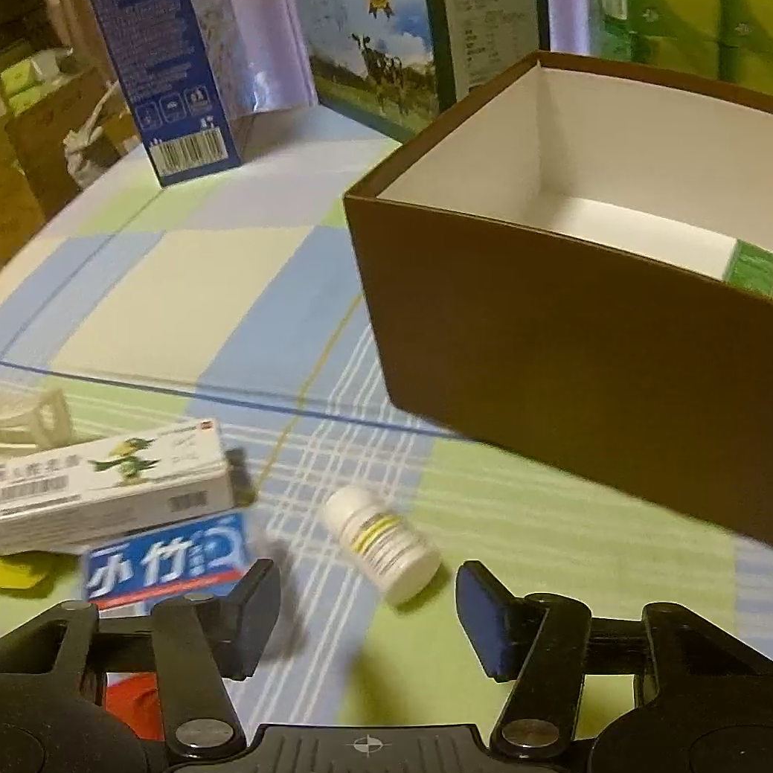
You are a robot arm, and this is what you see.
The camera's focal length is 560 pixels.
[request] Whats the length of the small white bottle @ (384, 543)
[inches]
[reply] Roughly 2.1 inches
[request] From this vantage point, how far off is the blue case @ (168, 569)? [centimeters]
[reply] Roughly 20.7 centimeters
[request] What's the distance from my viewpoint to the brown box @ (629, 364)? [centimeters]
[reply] Roughly 17.3 centimeters
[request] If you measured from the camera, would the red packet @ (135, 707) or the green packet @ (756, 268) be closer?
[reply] The red packet
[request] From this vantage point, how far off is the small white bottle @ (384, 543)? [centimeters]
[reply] Roughly 20.6 centimeters
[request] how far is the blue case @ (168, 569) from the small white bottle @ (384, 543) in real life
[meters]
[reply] Roughly 0.086 meters
